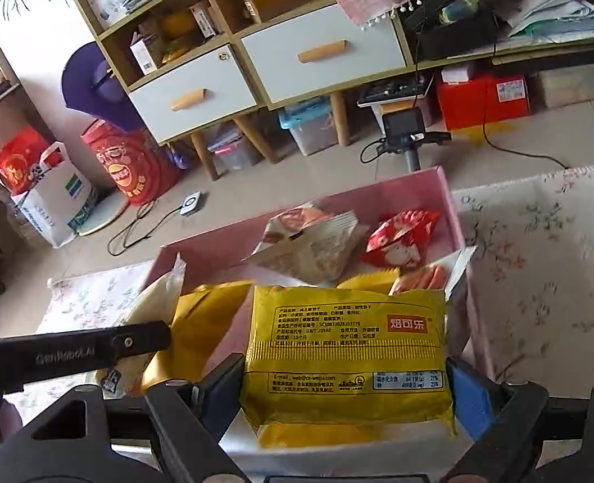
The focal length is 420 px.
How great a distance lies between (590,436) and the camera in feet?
0.177

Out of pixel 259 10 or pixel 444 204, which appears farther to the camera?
pixel 259 10

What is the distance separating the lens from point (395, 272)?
24.6cm

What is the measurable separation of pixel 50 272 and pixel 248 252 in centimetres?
151.0

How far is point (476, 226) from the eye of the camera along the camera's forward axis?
28.9 cm

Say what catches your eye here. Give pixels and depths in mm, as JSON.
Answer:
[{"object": "wide yellow snack pack", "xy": [347, 355], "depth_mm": 128}, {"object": "pink box", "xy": [451, 214], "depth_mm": 253}]

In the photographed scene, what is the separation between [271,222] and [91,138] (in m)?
1.290

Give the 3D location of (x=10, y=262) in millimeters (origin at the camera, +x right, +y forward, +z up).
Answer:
(-1562, 1877, -91)

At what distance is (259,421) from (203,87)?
42.24 inches

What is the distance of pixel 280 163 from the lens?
4.017ft

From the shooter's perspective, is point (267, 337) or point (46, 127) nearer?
point (267, 337)

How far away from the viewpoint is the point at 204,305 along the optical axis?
11.40 inches

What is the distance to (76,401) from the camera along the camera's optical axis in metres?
0.079

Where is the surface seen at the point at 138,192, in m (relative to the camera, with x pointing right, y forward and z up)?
(-0.577, 1.436, 0.179)

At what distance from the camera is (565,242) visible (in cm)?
24.4

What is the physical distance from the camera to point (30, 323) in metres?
1.309

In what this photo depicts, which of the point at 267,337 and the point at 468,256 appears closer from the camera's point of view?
the point at 267,337

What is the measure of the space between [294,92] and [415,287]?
0.930 metres
